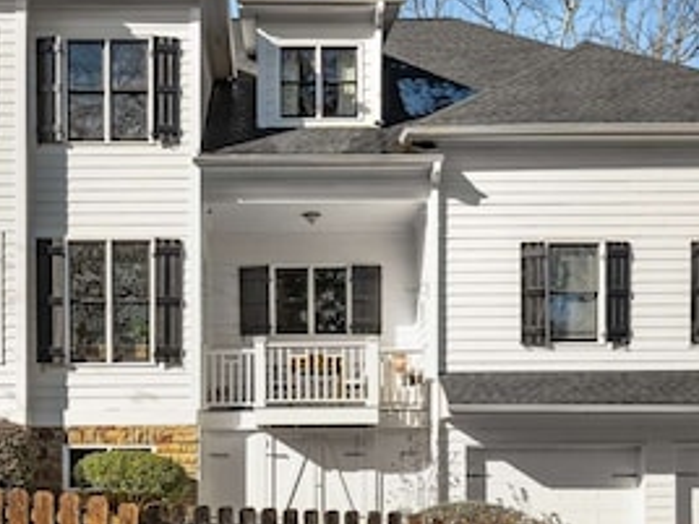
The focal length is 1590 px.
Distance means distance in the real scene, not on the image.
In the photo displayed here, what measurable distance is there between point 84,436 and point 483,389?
5.44 metres

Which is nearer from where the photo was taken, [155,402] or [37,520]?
[37,520]

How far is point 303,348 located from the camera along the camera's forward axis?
21738mm

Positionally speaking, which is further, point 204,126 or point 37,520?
point 204,126

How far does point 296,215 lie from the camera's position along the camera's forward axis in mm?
22807

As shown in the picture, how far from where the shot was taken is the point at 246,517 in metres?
13.3

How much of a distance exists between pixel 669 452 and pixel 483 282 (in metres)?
3.52

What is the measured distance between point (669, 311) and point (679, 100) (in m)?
3.04

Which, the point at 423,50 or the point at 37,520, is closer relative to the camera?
the point at 37,520

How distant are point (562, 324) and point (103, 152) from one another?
6859mm

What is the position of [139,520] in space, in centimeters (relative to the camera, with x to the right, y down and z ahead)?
(-165, 203, 1252)

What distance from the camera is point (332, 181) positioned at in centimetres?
2197

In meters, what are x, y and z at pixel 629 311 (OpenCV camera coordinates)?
(3.95, 0.70, 22.68)

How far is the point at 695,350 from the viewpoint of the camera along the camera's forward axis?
74.4 feet

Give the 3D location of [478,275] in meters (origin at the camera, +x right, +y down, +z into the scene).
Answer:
(1.81, 0.18, 22.49)

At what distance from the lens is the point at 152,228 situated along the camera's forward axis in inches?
846

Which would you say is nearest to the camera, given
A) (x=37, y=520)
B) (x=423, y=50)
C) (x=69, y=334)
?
(x=37, y=520)

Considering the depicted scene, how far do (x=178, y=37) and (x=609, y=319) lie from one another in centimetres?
719

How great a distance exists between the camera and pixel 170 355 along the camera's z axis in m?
21.4

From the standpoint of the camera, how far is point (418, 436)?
22.5m

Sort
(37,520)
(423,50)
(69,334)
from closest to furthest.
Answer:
(37,520)
(69,334)
(423,50)

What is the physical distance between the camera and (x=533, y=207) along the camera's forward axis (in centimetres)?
2253

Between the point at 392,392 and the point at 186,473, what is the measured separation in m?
3.24
